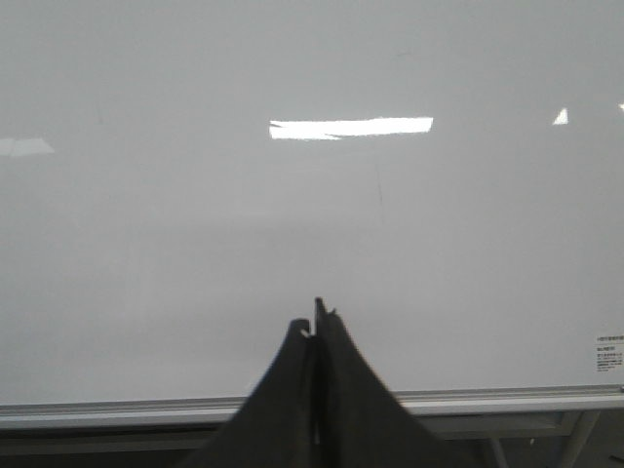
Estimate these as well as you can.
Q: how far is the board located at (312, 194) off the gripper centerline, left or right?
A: 0.2 cm to the left.
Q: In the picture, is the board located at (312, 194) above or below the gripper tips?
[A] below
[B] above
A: B
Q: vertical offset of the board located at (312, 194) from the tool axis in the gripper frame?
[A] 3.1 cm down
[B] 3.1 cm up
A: A
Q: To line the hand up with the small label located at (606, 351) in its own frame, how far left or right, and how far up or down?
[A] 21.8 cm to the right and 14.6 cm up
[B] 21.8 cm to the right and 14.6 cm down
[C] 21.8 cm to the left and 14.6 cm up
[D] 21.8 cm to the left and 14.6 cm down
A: B
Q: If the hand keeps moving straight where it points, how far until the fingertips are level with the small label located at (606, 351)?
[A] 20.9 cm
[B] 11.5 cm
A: A
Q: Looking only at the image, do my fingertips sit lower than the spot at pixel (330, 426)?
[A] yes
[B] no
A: B
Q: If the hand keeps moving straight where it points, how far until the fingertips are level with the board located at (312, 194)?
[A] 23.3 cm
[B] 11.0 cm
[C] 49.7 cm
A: A
